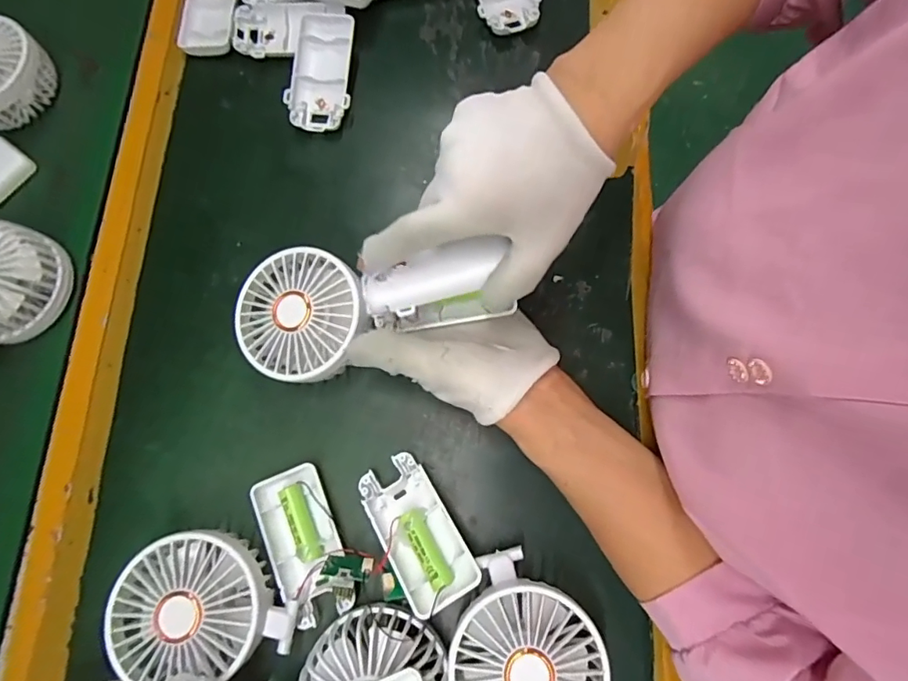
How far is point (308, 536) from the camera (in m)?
0.322
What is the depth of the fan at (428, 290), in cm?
32.7
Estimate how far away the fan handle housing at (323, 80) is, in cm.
42.0
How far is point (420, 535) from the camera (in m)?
0.314
